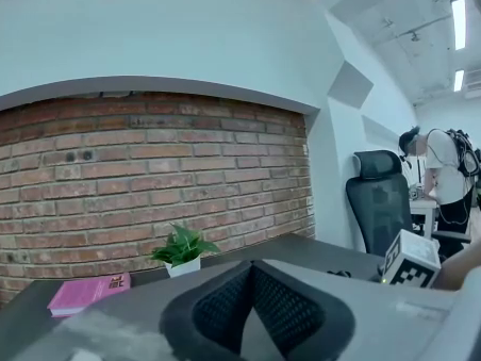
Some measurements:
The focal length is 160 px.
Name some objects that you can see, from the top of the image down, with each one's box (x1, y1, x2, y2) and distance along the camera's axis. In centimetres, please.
- black office chair: [346, 150, 470, 257], 70.6 cm
- potted green plant: [152, 225, 220, 277], 39.0 cm

